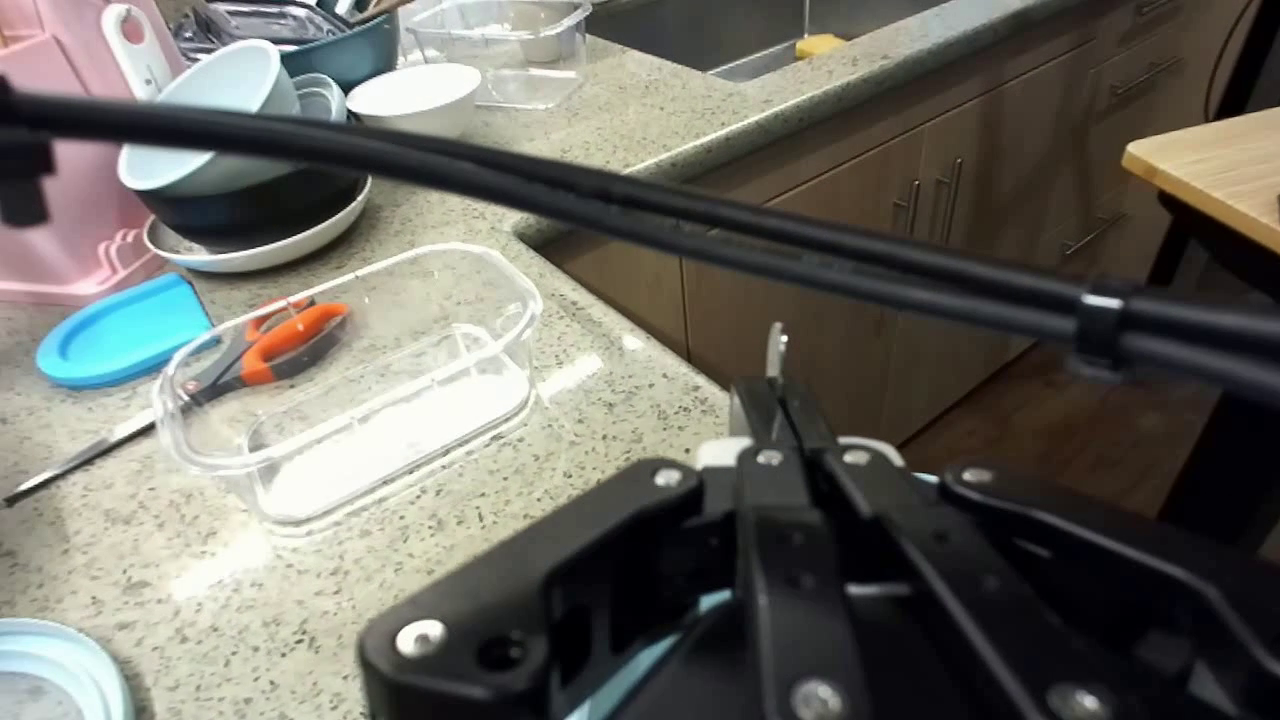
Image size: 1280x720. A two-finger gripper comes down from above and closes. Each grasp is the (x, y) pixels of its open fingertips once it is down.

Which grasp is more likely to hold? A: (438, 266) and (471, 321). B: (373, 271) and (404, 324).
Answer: B

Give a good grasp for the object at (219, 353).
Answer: [[471, 314], [544, 286]]

